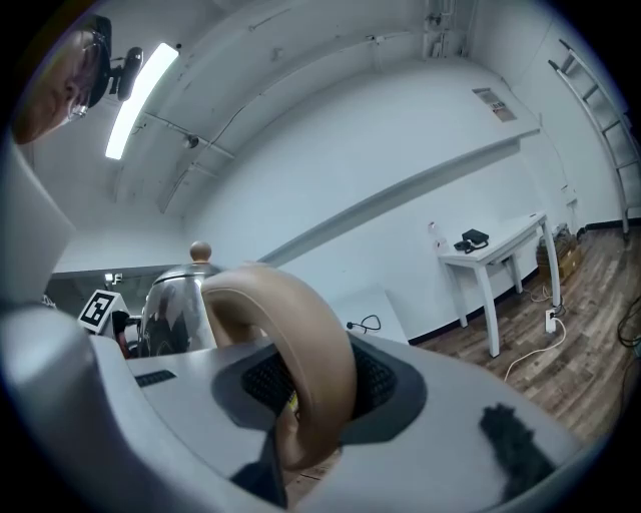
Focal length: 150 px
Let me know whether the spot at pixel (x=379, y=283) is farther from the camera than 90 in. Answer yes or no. No
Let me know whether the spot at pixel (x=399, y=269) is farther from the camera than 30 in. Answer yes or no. Yes
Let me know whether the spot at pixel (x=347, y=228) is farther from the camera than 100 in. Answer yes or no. No
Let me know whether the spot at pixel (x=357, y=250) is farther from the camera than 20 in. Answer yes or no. Yes
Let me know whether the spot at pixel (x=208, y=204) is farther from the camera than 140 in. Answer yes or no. No
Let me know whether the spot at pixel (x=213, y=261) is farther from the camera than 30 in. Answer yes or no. Yes
